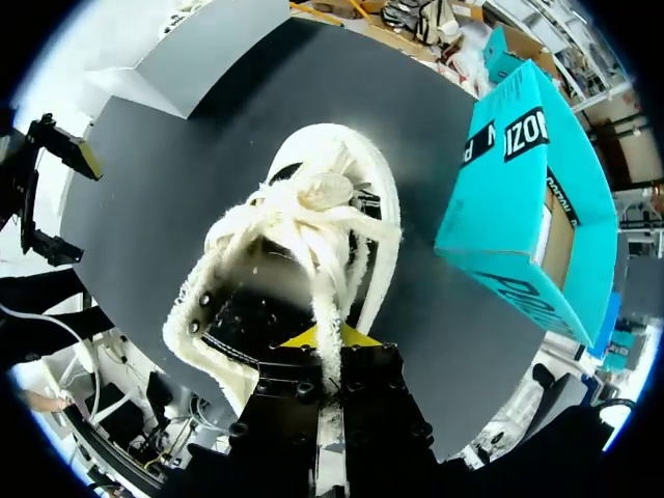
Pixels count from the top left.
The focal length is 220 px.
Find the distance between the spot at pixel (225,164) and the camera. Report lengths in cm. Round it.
24 cm
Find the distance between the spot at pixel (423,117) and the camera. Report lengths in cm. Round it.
26 cm
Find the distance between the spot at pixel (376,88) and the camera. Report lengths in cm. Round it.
25 cm
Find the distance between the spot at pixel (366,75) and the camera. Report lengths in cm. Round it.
25 cm
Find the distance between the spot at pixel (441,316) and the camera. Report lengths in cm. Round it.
27 cm
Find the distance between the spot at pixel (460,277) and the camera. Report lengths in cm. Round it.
26 cm
